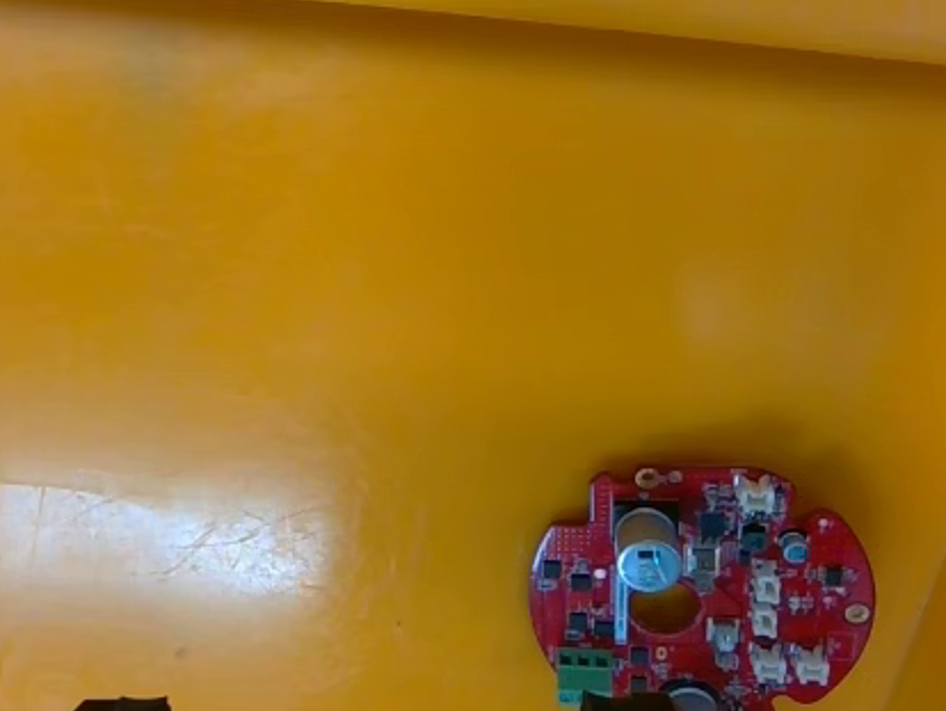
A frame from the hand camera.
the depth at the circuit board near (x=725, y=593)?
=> Its depth is about 244 millimetres.
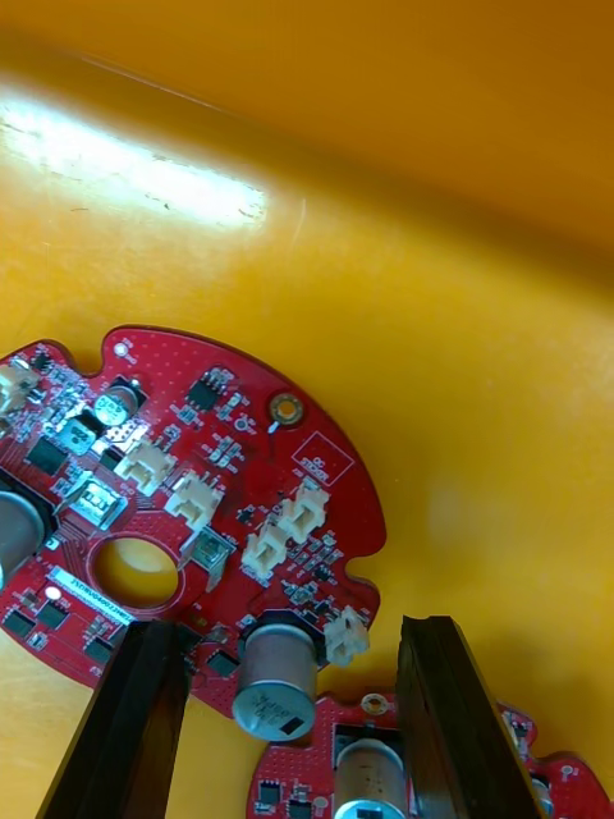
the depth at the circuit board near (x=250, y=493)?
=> Its depth is about 101 millimetres.
